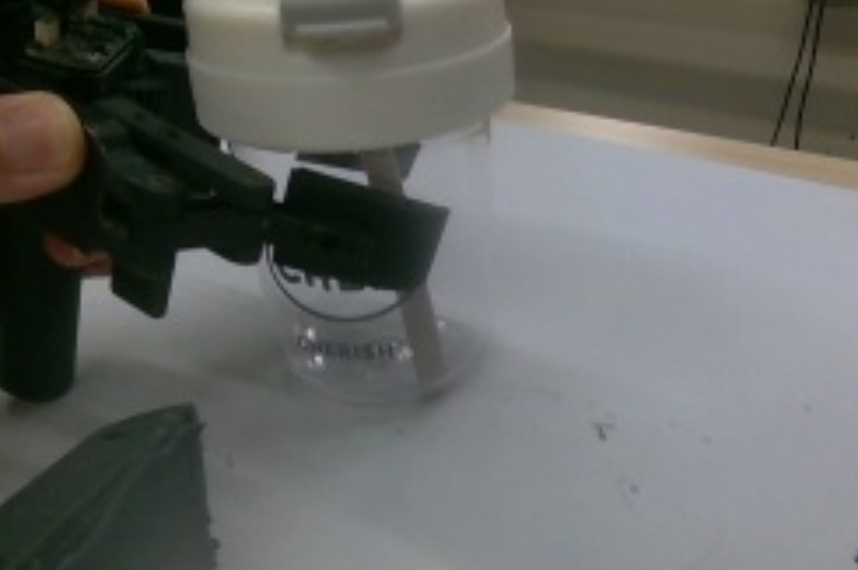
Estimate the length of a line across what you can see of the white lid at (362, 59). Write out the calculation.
Real span ~ 7.4 cm
Edges: (190, 59), (509, 59)
Span in the image = 509 - 190 = 319 px
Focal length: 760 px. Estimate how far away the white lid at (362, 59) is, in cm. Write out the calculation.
Depth = focal length * real span / span in the image = 760 * 7.4 / 319 = 17.6 cm
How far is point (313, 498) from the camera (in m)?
0.202
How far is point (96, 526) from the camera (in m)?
0.068
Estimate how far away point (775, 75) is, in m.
1.336
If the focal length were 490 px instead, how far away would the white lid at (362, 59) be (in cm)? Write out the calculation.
Depth = focal length * real span / span in the image = 490 * 7.4 / 319 = 11.4 cm
